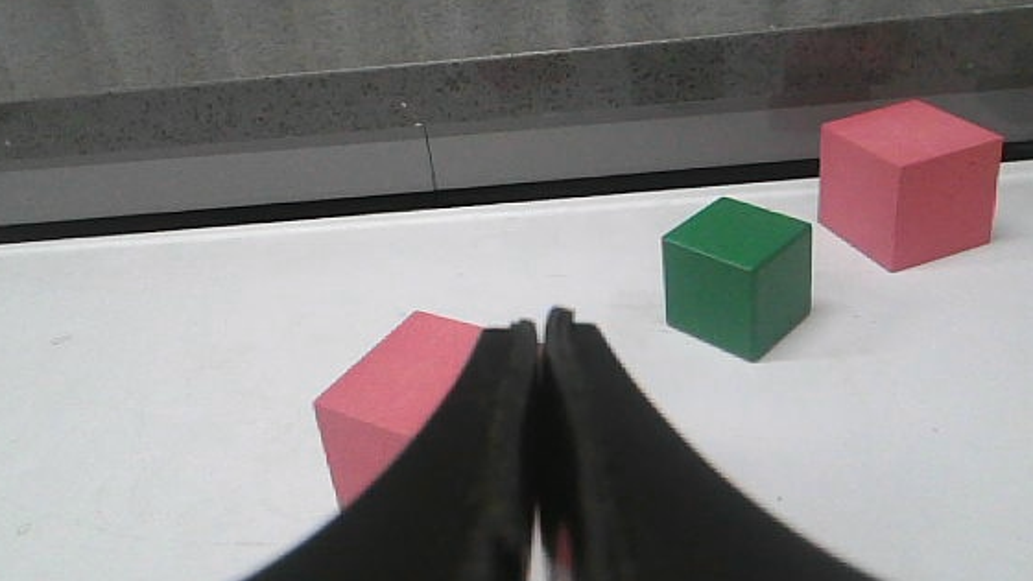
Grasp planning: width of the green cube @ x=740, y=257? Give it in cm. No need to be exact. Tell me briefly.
For the green cube @ x=740, y=257, the width is 7 cm.

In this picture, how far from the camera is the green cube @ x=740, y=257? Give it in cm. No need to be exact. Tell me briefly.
The range from the camera to the green cube @ x=740, y=257 is 39 cm.

